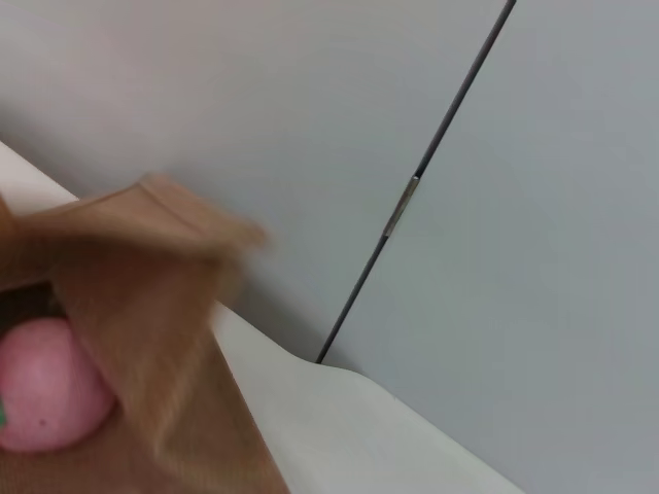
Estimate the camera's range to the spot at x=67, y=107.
46.7 centimetres
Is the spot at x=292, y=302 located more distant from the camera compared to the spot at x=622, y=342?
Yes
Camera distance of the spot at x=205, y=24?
36.9 centimetres
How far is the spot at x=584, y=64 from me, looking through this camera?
27.1 centimetres
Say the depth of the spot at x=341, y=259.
39.4 centimetres
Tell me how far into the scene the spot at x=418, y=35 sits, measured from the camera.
30.4 centimetres
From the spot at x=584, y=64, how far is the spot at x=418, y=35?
7.8 centimetres
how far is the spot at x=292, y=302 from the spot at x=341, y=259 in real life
6.0 centimetres
